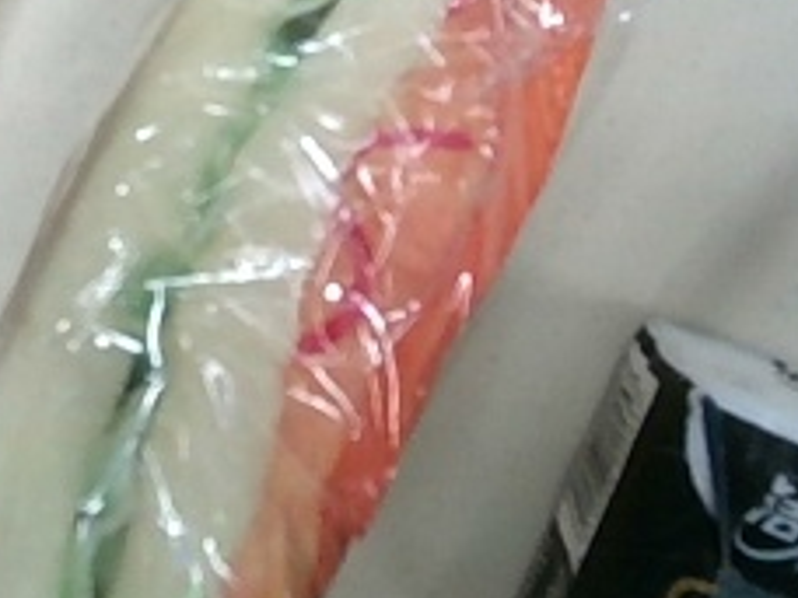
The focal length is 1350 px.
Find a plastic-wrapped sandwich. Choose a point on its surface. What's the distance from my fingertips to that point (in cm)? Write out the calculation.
Where the fingertips would meet: at (158, 580), depth ≈ 15.5 cm
Plastic-wrapped sandwich: at (292, 204), depth ≈ 13.8 cm
Ahead = object depth - fingertip depth = 13.8 - 15.5 = -1.7 cm
Right of the fingertips ≈ 1.5 cm
Down from the fingertips ≈ -4.4 cm
Straight-line distance = sqrt(ahead^2 + right^2 + down^2) = sqrt((-1.7)^2 + 1.5^2 + (-4.4)^2) = 4.9 cm
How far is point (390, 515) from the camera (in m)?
0.218
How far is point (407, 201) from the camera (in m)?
0.141
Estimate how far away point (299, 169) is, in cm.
14.0
